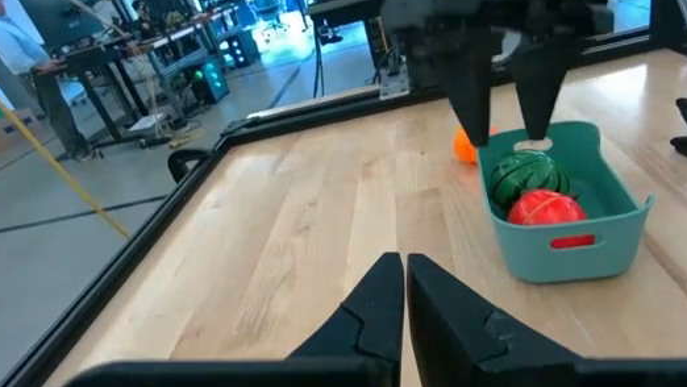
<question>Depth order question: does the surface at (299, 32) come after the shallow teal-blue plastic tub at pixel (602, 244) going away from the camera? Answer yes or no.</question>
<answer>yes</answer>
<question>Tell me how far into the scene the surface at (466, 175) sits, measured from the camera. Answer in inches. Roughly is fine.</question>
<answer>18 inches</answer>
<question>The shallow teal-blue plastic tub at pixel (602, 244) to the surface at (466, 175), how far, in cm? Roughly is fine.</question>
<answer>21 centimetres</answer>
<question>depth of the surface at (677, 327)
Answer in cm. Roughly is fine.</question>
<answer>24 centimetres</answer>
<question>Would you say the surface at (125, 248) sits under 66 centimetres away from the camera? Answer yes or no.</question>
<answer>yes</answer>
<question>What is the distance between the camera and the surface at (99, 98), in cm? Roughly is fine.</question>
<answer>381 centimetres</answer>
